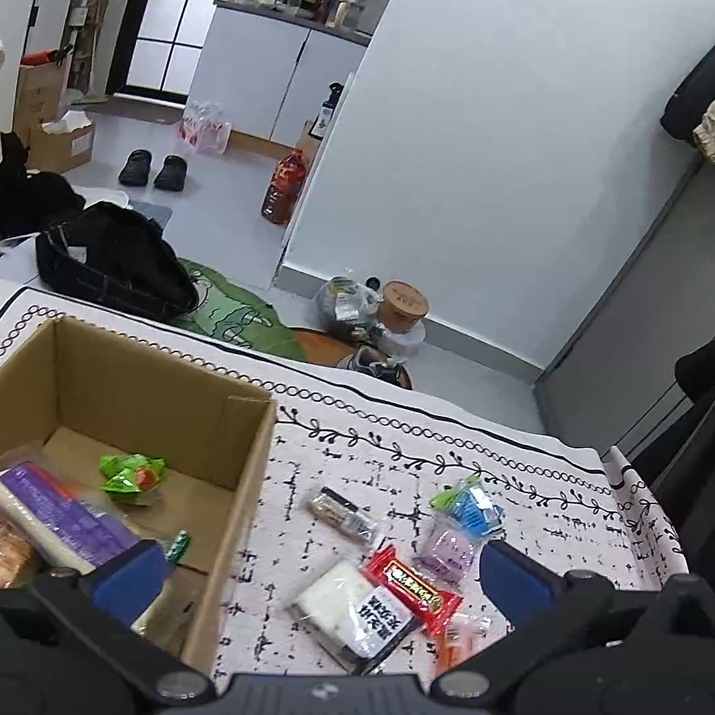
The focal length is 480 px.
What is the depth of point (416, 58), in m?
0.890
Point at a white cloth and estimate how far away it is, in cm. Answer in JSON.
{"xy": [523, 476], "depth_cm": 43.1}
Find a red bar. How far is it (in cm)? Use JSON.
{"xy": [413, 590], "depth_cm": 30.3}
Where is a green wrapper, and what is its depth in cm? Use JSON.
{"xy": [132, 473], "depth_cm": 27.1}
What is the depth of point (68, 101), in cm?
200.7
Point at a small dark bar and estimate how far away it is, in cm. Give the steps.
Location: (341, 512)
Edge pixels: (314, 495), (379, 544)
Apparent size = √((379 − 314)² + (544 − 495)²) = 81 px
True size ≈ 5.8 cm
Distance = focal length × true size / apparent size = 480 × 5.8 / 81 = 34.4 cm
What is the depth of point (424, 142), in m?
1.049
